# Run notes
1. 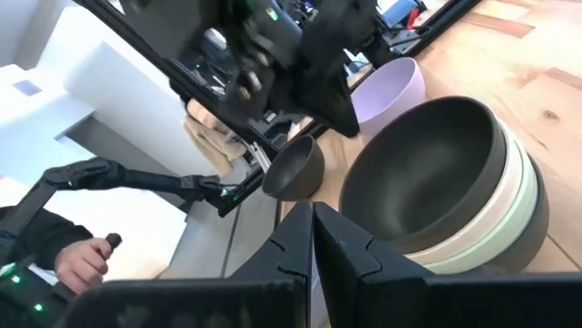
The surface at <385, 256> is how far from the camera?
around 67 mm

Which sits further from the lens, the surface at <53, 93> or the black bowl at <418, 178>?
the surface at <53, 93>

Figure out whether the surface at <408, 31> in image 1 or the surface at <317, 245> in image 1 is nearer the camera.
the surface at <317, 245> in image 1

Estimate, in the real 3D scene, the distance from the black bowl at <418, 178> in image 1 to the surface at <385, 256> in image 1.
around 268 mm

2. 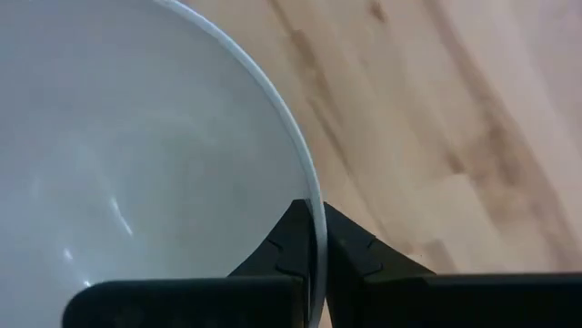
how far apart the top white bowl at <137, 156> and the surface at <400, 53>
around 215 mm

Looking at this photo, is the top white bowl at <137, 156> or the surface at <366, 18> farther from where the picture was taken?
the surface at <366, 18>

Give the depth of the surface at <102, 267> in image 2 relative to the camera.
around 139 mm

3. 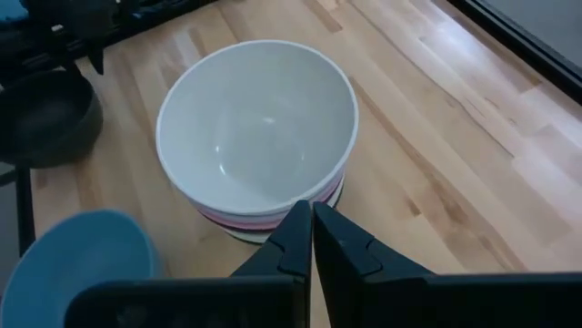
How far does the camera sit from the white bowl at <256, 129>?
around 277 mm

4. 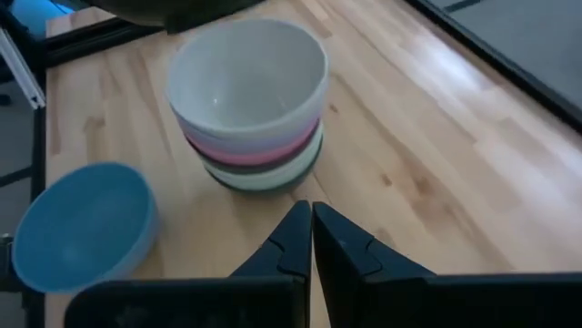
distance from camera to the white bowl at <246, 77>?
around 331 mm

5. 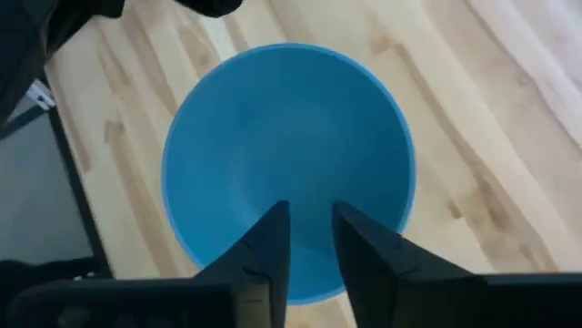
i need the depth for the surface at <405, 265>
around 63 mm

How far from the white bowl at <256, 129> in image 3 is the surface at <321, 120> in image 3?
around 63 mm

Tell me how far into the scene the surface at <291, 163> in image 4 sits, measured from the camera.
around 296 mm

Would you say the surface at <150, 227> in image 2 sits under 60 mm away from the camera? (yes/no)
no

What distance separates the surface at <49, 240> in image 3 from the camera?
around 315 mm

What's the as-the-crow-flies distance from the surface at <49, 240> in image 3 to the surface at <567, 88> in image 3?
around 670 mm

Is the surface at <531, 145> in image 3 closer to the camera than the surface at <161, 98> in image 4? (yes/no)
yes

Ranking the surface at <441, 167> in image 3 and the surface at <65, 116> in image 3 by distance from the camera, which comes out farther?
the surface at <65, 116> in image 3

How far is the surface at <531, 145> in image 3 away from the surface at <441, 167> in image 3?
around 119 mm

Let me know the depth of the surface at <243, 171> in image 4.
around 285 mm

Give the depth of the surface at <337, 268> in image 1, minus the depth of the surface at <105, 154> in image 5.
-371 mm

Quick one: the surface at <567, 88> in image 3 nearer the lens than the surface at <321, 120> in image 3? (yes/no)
no

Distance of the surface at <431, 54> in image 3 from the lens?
around 460 mm

